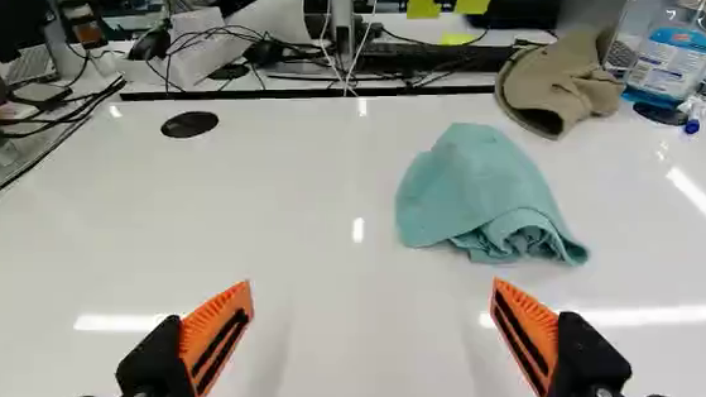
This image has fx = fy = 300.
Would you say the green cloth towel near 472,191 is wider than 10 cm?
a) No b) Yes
b)
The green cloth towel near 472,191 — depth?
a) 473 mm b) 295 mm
b)
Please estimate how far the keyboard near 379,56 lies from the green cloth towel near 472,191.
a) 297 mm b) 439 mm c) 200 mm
b)
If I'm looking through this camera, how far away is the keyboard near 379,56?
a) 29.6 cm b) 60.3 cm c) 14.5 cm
b)
